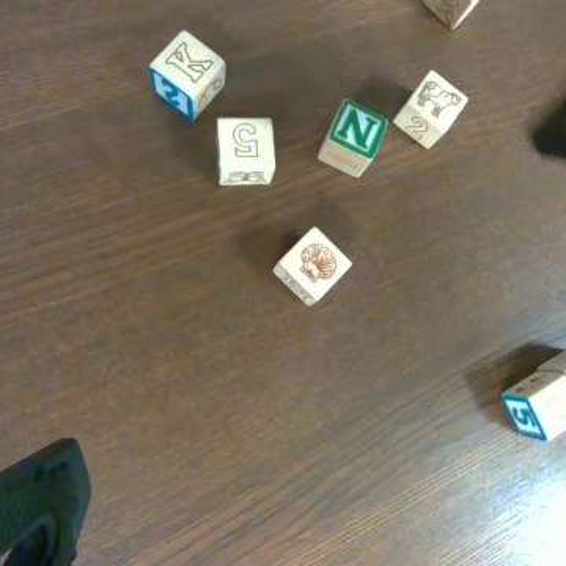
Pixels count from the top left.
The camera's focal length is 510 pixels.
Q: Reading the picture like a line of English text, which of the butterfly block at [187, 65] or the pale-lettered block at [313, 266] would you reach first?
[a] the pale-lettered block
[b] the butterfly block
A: [b] the butterfly block
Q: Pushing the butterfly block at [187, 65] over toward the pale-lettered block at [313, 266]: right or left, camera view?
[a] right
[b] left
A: [a] right
